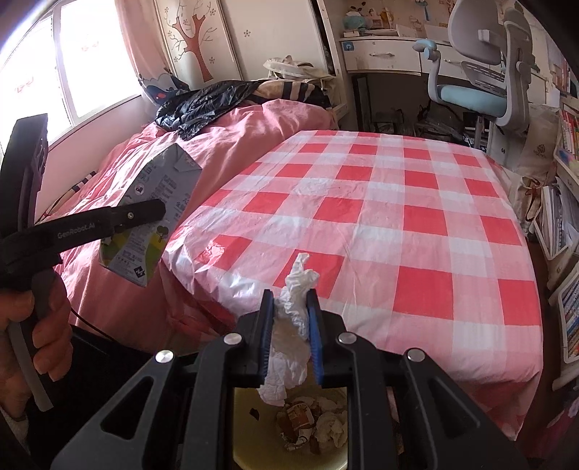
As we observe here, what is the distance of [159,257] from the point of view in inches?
6.65

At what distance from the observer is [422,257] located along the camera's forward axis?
0.20m

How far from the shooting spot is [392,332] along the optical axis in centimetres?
15.0

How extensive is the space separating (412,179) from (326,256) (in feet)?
0.69

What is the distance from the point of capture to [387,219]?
24.9 centimetres

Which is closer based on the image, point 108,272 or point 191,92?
point 108,272

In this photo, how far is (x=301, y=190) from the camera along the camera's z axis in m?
0.34

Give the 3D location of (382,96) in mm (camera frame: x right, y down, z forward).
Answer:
(690, -1088, 1284)

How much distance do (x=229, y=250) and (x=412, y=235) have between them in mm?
212

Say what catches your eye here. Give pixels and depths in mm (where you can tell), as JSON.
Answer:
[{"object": "pale yellow waste bin", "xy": [242, 434]}, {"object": "crumpled white tissue", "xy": [290, 336], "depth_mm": 106}, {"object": "worktop", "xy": [398, 203], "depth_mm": 267}]

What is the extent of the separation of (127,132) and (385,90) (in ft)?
6.10

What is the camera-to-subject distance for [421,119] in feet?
3.81

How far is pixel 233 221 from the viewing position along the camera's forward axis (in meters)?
0.31

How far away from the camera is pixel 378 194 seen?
29.0 cm

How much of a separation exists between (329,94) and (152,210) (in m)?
1.12

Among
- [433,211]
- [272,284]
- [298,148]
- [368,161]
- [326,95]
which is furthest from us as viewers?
[326,95]

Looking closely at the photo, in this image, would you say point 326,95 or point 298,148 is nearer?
point 298,148

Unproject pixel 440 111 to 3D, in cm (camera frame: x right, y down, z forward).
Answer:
(104.7, -91.0, 107.1)
